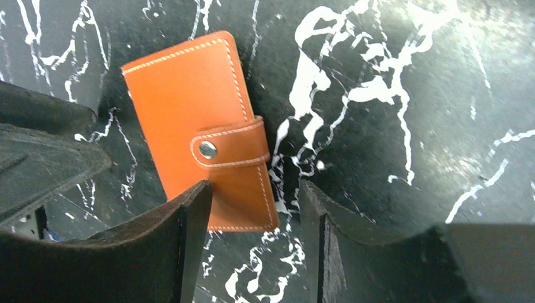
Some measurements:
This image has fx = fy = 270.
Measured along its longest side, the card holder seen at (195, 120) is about 10.6 centimetres.
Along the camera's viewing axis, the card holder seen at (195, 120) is 14.2 centimetres out.
